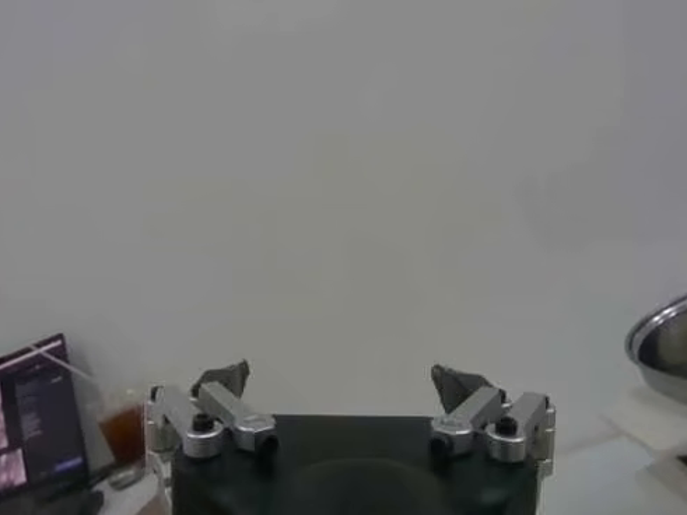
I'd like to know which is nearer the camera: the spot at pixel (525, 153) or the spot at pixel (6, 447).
The spot at pixel (525, 153) is closer.

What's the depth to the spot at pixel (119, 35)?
It's roughly 74.9 cm from the lens.

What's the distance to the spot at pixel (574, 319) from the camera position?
Its depth is about 68.3 cm.

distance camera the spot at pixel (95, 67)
Depth: 76.0 cm.

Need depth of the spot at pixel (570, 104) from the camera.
Looks like 66.5 cm.

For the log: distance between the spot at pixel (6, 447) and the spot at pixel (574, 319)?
I get 97.0 cm.

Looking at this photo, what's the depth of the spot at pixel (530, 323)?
Approximately 69.2 cm.

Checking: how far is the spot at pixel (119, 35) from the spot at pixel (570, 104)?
Straight line: 71.7 cm.

